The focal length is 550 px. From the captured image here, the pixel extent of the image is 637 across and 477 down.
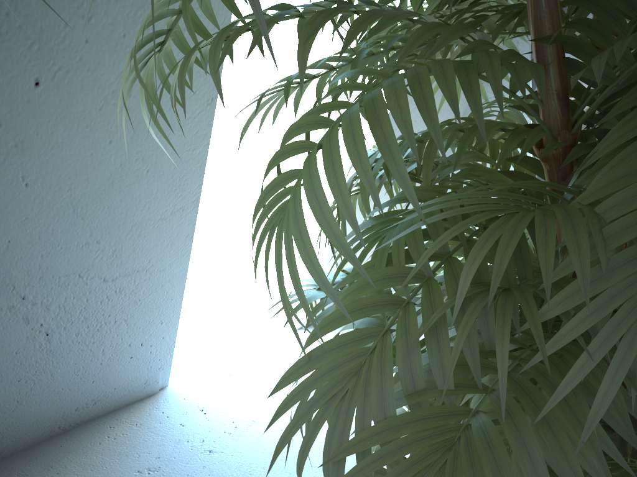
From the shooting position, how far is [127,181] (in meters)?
1.37

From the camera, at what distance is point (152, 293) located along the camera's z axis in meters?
1.79

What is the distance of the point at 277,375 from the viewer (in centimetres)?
233

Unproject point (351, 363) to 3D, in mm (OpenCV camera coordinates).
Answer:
(23, 87, 383)

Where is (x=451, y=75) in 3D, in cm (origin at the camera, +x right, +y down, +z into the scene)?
(9, -11, 37)

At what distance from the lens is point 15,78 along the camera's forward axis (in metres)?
1.03

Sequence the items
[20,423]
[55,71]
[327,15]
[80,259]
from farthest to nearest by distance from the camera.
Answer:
[20,423]
[80,259]
[55,71]
[327,15]

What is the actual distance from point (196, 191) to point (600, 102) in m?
1.22

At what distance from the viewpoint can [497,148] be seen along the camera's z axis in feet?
2.25

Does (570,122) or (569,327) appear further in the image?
(570,122)

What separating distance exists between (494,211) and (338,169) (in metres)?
0.11

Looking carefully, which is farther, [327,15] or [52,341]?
[52,341]

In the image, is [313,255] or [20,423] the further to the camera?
[20,423]

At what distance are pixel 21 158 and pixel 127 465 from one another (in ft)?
3.87

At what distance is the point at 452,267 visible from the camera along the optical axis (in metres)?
0.40

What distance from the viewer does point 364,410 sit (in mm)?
362

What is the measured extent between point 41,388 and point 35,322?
14.7 inches

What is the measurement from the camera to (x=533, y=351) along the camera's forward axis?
1.35ft

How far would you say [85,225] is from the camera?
1.40 m

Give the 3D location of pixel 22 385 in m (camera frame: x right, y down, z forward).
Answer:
(-0.93, 0.46, 1.73)

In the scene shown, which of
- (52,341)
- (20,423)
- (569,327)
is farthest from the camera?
(20,423)

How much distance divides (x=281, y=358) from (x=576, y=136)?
2104 millimetres

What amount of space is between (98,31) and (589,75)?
933 mm
